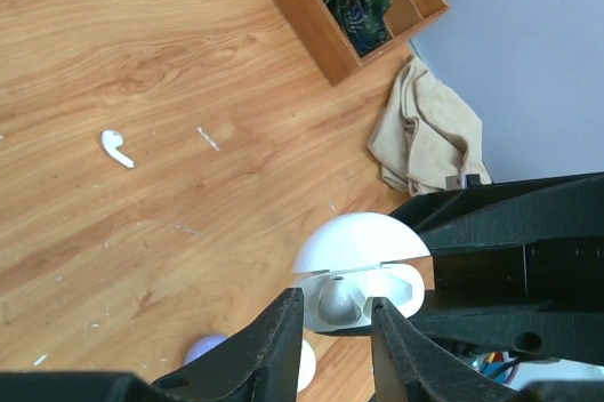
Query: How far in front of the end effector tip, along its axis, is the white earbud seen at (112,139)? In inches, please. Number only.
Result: 7.9
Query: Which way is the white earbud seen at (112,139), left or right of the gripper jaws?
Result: left
